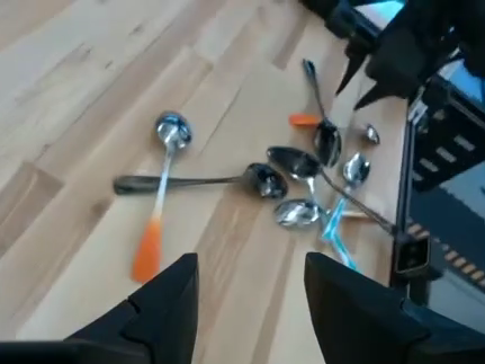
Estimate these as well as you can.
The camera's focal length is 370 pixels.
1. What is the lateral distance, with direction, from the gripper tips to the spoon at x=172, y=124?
Left 6.3 cm.
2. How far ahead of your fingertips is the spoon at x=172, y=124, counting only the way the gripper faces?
About 30.8 cm.
